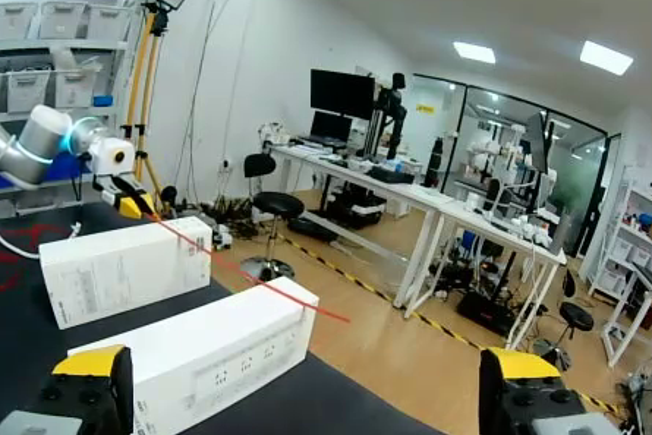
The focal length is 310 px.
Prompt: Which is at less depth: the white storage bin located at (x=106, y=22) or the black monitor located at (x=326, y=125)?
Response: the white storage bin

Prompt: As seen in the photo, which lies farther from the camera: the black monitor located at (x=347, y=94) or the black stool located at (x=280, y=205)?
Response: the black monitor

